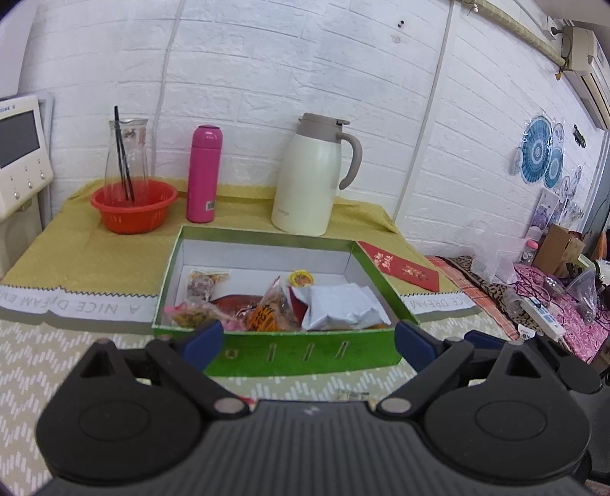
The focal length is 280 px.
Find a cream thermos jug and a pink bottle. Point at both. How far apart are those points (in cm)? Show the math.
Cream thermos jug: at (308, 181), depth: about 56.1 cm
Pink bottle: at (206, 147), depth: about 48.7 cm
Difference in the image plane: about 20.2 cm
Depth difference = 56.1 - 48.7 = 7.4 cm
Straight-line distance = sqrt(difference in the image plane^2 + depth difference^2) = sqrt(20.2^2 + 7.4^2) = 21.5 cm
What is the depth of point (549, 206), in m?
1.085
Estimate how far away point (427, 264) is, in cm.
62.4
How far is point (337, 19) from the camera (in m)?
0.488
